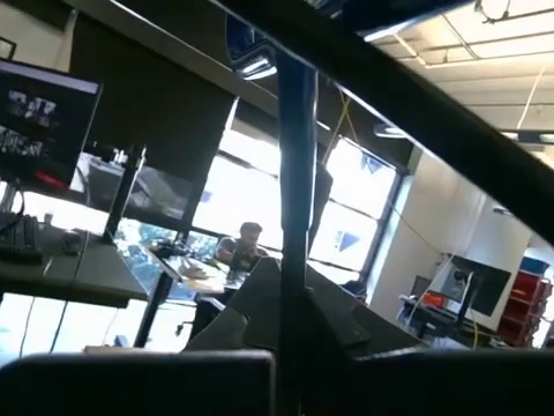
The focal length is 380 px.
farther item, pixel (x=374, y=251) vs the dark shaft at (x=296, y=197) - pixel (x=374, y=251)
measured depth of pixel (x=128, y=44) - 10 ft
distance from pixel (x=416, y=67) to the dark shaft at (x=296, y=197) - 13 ft
